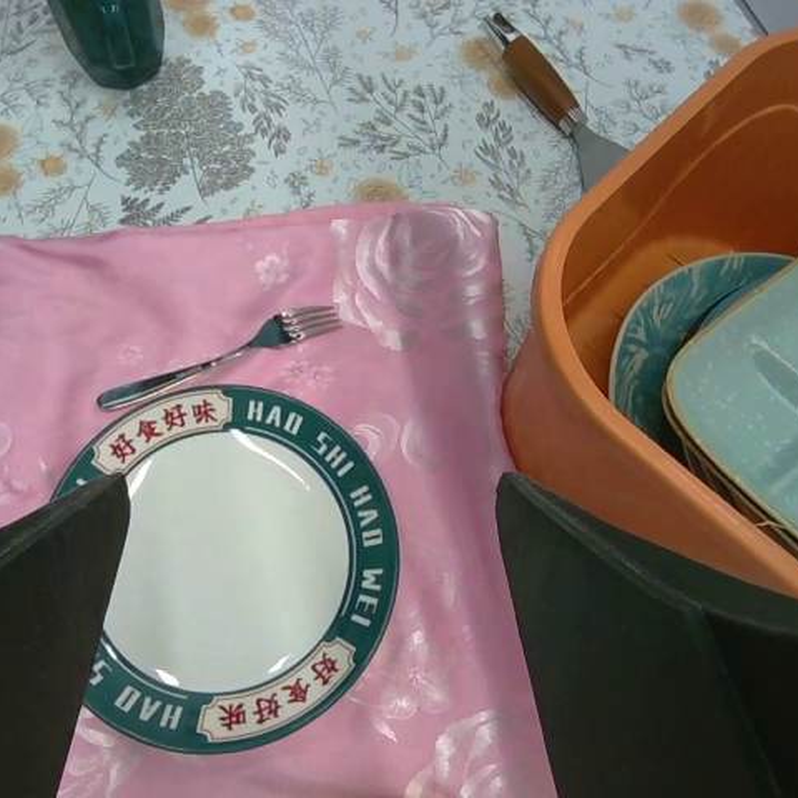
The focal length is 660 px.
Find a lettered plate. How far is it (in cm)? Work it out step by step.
Pixel: (251, 605)
Endpoints: (207, 388), (260, 743)
Apparent size = √((260 - 207)² + (743 - 388)²) = 359 px
Physical size ≈ 19.6 cm
Depth = focal length × physical size / apparent size = 660 × 19.6 / 359 = 36.0 cm
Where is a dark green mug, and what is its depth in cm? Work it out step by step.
Pixel: (113, 37)
Endpoints: (67, 44), (162, 44)
Apparent size = 162 - 67 = 95 px
Physical size ≈ 7.0 cm
Depth = focal length × physical size / apparent size = 660 × 7.0 / 95 = 48.6 cm
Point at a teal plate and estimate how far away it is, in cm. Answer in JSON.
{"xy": [665, 315], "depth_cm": 38.1}
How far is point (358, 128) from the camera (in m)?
0.510
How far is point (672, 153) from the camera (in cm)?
31.3
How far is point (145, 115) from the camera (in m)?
0.516
